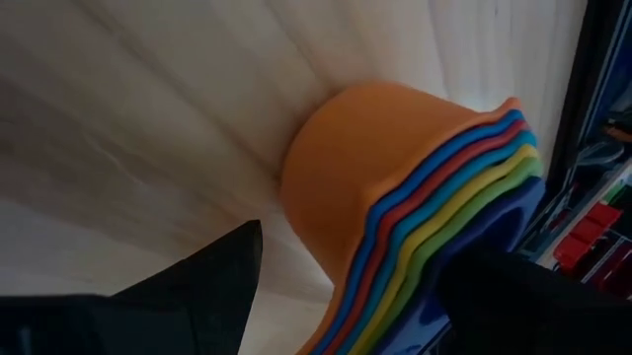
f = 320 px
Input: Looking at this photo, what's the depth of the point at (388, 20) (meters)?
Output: roughly 0.12 meters
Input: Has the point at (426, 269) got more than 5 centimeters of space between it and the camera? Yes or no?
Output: yes
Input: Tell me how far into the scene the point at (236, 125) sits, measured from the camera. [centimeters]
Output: roughly 11 centimeters
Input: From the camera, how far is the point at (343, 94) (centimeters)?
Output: roughly 12 centimeters
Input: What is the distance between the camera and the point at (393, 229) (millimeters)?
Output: roughly 82 millimeters
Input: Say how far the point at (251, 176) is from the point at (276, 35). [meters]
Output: roughly 0.05 meters
